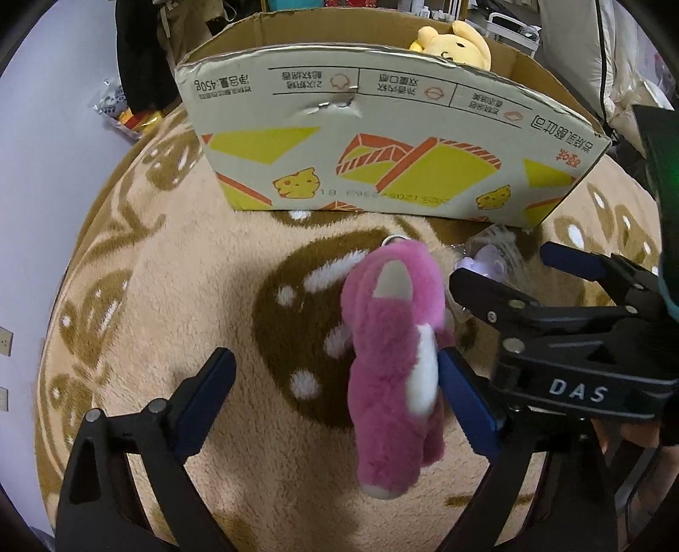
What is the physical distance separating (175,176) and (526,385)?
296 millimetres

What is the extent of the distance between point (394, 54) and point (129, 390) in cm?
23.5

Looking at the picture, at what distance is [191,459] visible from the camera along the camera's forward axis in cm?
11.1

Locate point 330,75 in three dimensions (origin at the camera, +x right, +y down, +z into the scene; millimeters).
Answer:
(-2, -80, 81)

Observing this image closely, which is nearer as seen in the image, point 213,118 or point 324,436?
point 213,118

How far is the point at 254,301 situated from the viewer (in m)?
0.151

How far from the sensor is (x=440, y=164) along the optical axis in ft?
0.412

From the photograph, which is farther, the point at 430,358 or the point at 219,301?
the point at 219,301

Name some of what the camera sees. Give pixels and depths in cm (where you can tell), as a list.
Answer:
- printed cardboard box (382, 144): 11.6 cm
- fluffy pink plush bear (394, 352): 9.3 cm
- beige-and-brown patterned carpet (191, 297): 15.2 cm
- yellow plush dog (456, 40)

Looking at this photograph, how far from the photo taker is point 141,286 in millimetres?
155

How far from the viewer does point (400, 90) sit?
86 millimetres

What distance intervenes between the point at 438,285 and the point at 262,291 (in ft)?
0.326

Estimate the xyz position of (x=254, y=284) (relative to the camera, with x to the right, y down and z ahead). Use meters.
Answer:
(-0.050, 0.005, 0.155)

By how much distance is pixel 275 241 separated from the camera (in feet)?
0.548

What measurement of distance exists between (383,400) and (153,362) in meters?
0.143

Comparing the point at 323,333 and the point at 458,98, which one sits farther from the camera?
the point at 323,333

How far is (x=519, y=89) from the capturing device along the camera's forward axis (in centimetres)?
7.0

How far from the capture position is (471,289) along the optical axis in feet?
0.377
